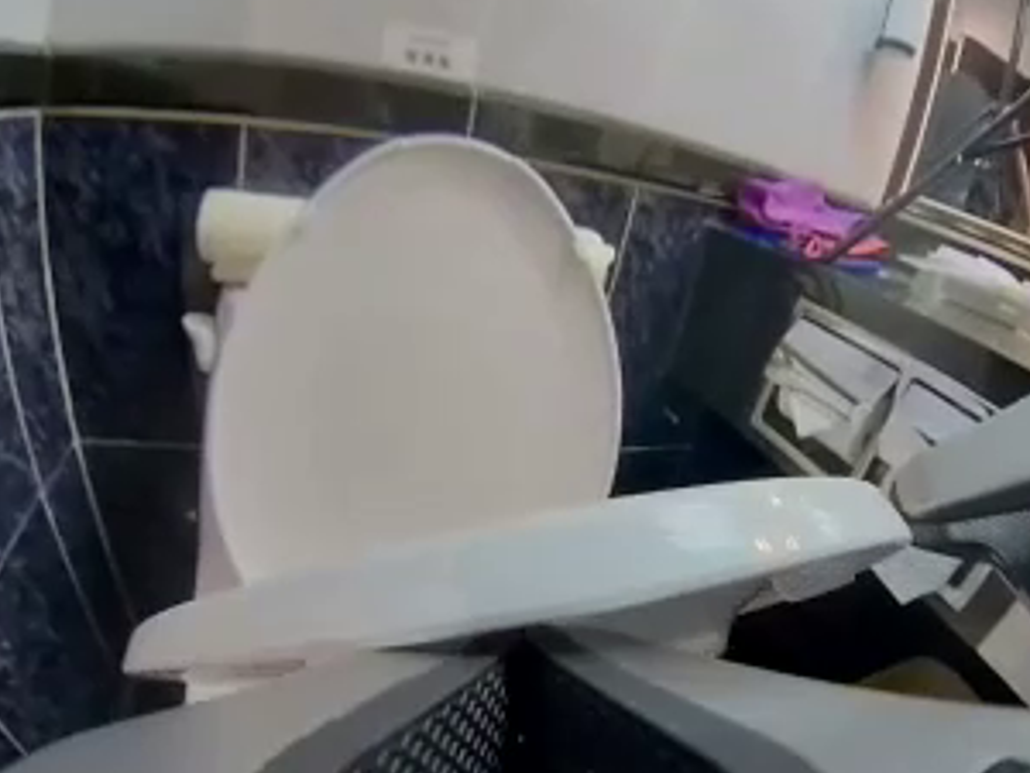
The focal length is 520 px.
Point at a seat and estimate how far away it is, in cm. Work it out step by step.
Position in the image: (561, 558)
Opposite edges: (507, 520), (522, 628)
Size in pixels = sqrt((522 - 507)^2 + (628 - 520)^2) = 109 px
Real size ≈ 2.1 cm
Depth = focal length * real size / size in pixels = 520 * 2.1 / 109 = 10.0 cm
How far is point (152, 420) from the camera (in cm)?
58.2
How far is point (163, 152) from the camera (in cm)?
46.0
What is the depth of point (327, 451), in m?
0.40
